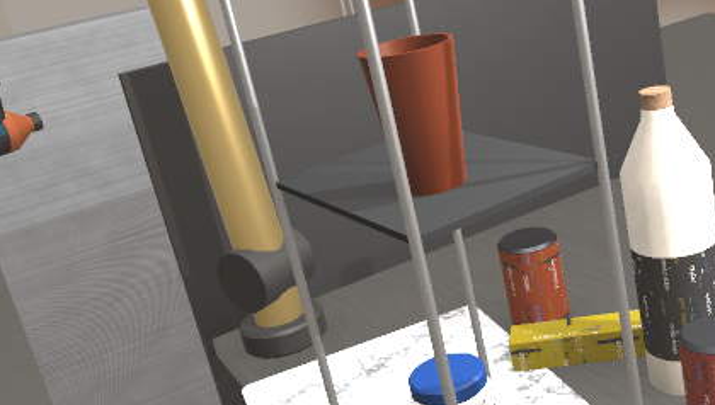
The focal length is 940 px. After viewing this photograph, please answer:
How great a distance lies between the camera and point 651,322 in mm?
920

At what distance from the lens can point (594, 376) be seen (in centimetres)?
100.2

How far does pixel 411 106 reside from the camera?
676 millimetres

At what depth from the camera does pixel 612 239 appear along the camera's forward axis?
707 mm

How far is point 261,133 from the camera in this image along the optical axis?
2.684 feet

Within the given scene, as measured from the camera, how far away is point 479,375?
77.3 centimetres

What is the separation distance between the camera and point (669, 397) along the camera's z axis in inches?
36.58

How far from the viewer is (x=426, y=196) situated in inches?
27.72
